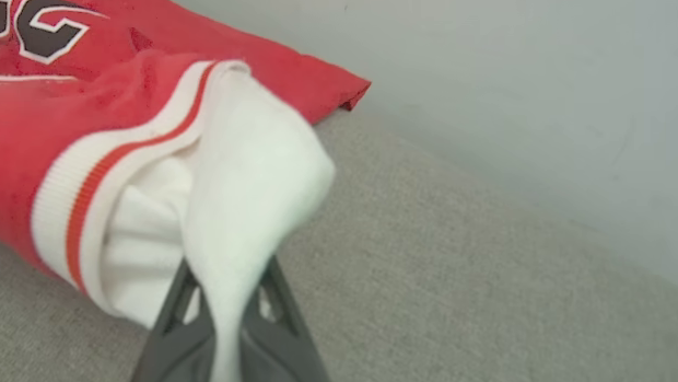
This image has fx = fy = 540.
Work out how far the point at (x=608, y=187) is from the camera's viewpoint.
A: 22.2 cm
B: 47.3 cm
C: 32.4 cm
D: 69.0 cm
B: 47.3 cm
Could you check which is nearer to the camera, the point at (x=498, y=27) or the point at (x=542, y=244)?
A: the point at (x=542, y=244)
B: the point at (x=498, y=27)
A: the point at (x=542, y=244)
Tell me how far into the scene the point at (x=600, y=233) sits, measured from the camera.
A: 50.0 cm
B: 26.4 cm
C: 13.9 cm
D: 7.3 cm
A: 50.0 cm
Does the camera see the point at (x=385, y=320) from a shorter distance than the point at (x=612, y=189)?
A: Yes
B: No
A: Yes
Work out how far the point at (x=600, y=233) is from the point at (x=385, y=320).
A: 33.8 cm
B: 64.1 cm
C: 17.8 cm
A: 33.8 cm
Estimate how far from the lens the point at (x=462, y=53) is.
A: 16.0 cm
B: 43.8 cm
C: 22.3 cm
D: 31.3 cm
B: 43.8 cm
Tell me how far it is between the point at (x=542, y=244) and the point at (x=612, y=189).
A: 10.6 cm
B: 71.0 cm
C: 20.0 cm
D: 37.7 cm
C: 20.0 cm
